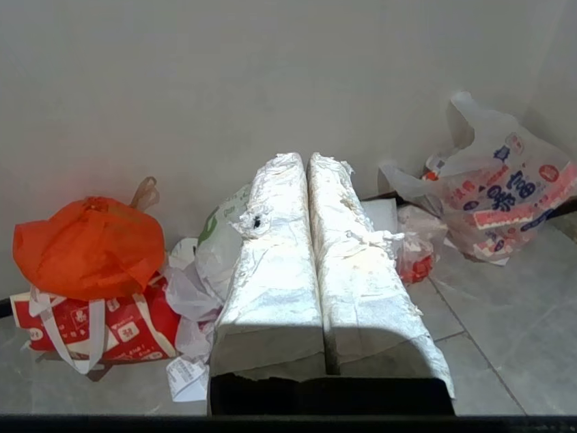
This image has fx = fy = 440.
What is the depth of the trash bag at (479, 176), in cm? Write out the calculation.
Actual span: about 25.8 cm
Edge pixels: (441, 218), (524, 128)
Span in pixels = sqrt((524 - 441)^2 + (218 - 128)^2) = 122 px
Depth = focal length * actual span / span in pixels = 440 * 25.8 / 122 = 93.0 cm
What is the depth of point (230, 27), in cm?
72.6
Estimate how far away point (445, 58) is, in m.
0.90
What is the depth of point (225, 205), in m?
0.84
